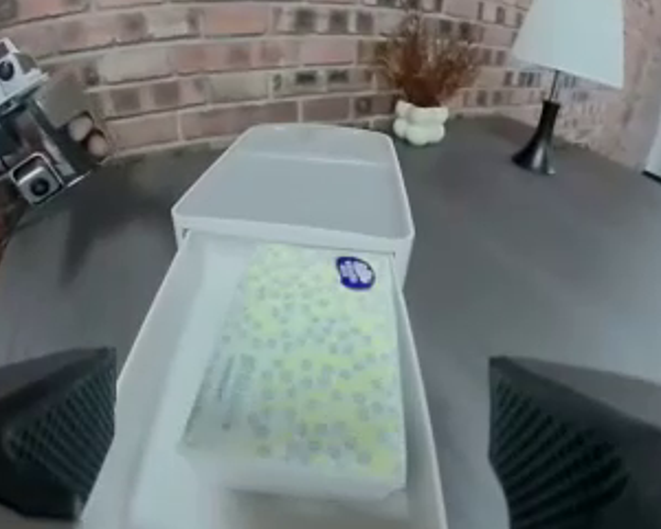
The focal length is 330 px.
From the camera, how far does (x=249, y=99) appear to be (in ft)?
1.820

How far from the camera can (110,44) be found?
14.96 inches

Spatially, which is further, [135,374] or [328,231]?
[328,231]

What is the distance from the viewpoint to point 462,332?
29.6cm

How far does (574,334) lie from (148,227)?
48.5 cm

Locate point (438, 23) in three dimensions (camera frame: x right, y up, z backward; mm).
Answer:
(270, 553, -637)

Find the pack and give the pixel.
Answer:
(306,365)

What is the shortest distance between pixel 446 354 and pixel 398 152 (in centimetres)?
43.9

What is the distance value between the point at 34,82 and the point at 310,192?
0.262 m

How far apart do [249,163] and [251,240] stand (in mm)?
120

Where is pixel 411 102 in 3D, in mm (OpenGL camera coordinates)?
(168, 316, -600)

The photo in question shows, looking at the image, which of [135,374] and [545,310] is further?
[545,310]

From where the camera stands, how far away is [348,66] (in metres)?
0.607

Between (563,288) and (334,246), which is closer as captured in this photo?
(334,246)

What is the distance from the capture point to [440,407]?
242 millimetres

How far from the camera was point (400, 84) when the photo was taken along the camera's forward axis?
1.921ft

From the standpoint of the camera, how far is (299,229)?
0.250 m

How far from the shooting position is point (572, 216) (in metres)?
0.467
